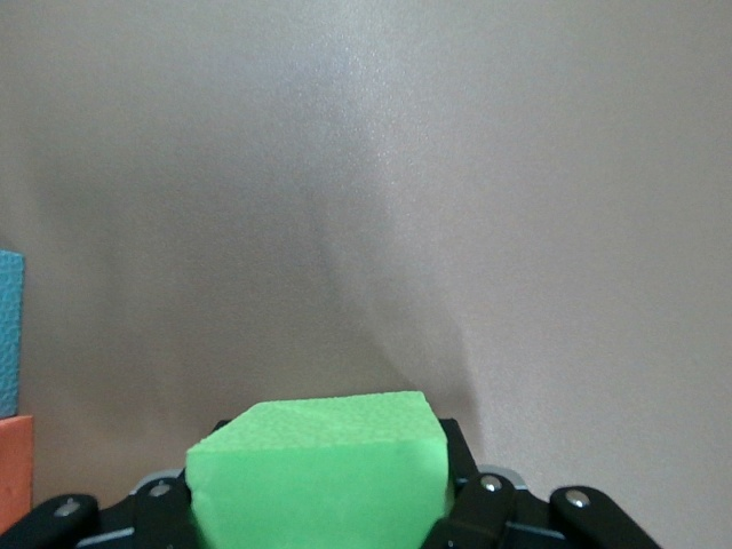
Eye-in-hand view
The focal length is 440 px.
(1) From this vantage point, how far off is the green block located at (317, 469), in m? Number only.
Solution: 0.100
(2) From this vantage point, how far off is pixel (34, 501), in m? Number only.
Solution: 0.154
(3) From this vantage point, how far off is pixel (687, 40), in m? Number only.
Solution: 0.186
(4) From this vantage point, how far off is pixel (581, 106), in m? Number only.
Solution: 0.180
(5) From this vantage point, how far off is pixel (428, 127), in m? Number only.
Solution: 0.177
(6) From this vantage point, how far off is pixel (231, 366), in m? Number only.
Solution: 0.162
